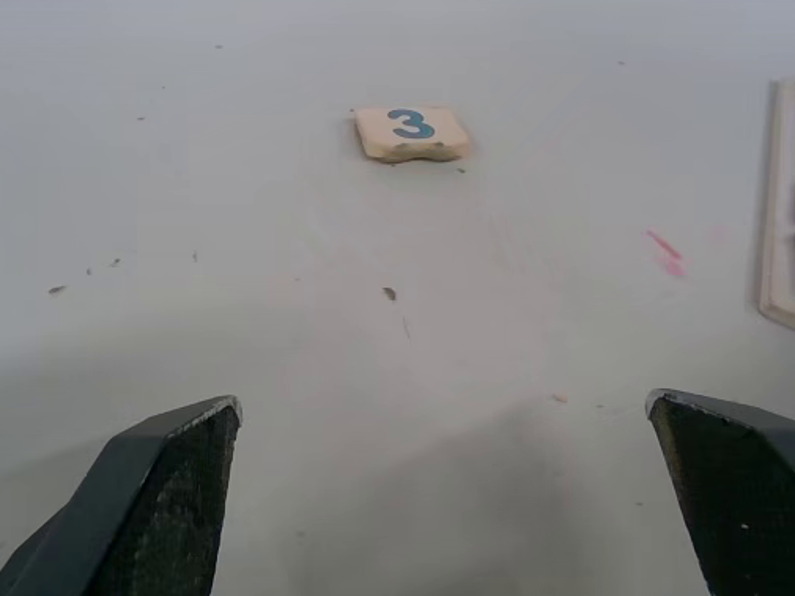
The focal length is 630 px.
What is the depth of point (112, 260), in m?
0.154
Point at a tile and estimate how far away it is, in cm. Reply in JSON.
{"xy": [397, 134], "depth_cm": 20.5}
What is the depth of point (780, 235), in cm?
20.4
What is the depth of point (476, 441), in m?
0.134
